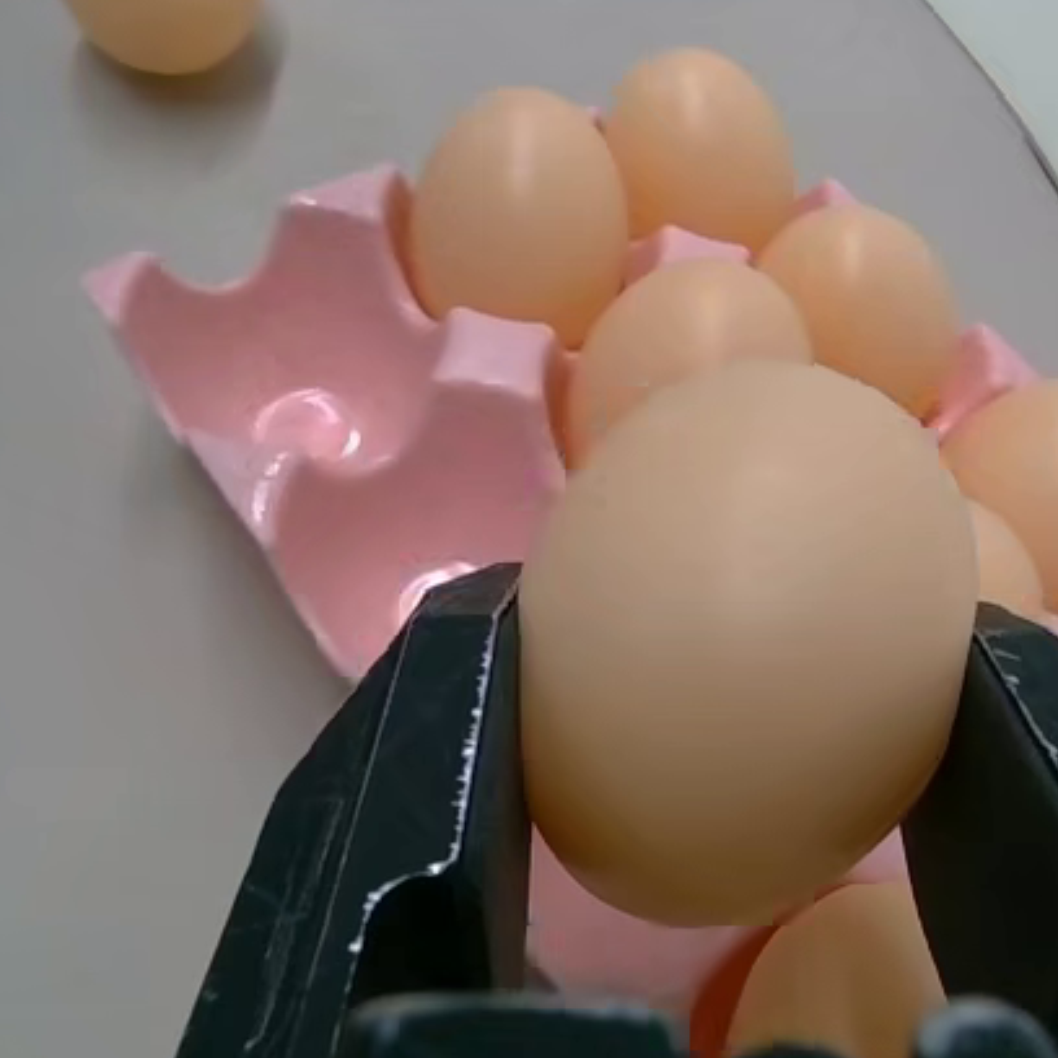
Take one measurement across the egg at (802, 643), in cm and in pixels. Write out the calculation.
Real size ≈ 3.5 cm
Endpoints: (522, 643), (968, 643)
Size in pixels = 968 − 522 = 446 px
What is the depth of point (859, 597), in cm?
7.4
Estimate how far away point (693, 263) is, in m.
0.164
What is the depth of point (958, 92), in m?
0.303
